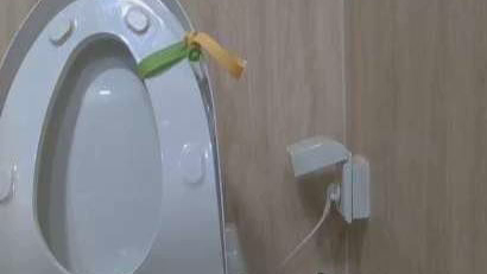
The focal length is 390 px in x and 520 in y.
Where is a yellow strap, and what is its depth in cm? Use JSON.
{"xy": [200, 39], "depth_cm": 58.3}
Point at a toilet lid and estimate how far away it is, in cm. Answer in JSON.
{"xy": [99, 184], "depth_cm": 64.9}
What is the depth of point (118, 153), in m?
0.649
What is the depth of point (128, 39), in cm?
62.1
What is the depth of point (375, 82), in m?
0.721
